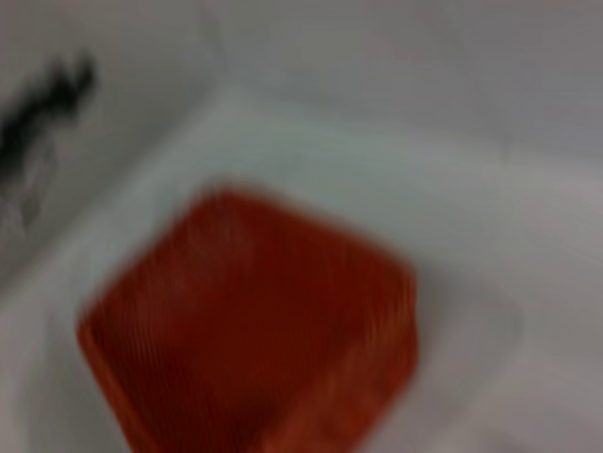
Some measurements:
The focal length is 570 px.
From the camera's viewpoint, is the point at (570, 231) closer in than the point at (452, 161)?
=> Yes
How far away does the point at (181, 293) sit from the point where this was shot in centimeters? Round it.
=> 52 cm
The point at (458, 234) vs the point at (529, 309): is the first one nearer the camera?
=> No
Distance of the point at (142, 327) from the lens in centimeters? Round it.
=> 50 cm
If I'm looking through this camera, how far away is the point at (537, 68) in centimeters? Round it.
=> 43 cm
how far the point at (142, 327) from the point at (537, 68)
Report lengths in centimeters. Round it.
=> 38 cm
